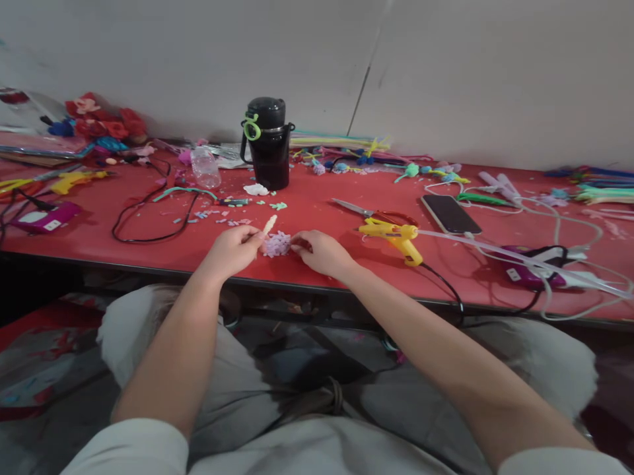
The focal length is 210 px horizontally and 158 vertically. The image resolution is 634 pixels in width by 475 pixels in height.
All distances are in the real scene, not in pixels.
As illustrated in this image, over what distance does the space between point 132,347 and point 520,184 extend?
3.316 ft

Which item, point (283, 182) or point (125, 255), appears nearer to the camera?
point (125, 255)

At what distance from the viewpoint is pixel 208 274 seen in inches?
9.89

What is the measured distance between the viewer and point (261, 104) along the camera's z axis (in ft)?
1.29

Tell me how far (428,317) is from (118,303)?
42.4 centimetres

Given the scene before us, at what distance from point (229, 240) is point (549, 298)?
482mm

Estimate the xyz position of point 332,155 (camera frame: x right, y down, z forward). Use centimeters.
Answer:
(4.4, -32.5, 65.6)

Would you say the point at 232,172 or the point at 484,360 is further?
the point at 232,172

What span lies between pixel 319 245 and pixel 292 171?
0.40 meters

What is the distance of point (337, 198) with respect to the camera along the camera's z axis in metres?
0.55

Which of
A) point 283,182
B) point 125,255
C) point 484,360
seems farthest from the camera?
point 283,182

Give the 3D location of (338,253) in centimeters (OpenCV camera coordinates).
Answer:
(3.1, 3.2, 33.0)

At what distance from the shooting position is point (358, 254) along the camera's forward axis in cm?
42.9

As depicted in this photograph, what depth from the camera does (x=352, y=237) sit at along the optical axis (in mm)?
454

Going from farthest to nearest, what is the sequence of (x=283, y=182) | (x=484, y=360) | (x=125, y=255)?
(x=283, y=182), (x=125, y=255), (x=484, y=360)

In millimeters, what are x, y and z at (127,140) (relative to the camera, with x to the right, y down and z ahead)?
(-601, -409, 618)

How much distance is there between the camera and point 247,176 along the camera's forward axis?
0.58 meters

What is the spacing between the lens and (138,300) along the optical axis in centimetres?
28.1

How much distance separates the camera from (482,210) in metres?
0.57

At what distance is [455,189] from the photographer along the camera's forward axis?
2.088 feet

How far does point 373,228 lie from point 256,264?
0.770 feet

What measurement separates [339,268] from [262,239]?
0.430 ft
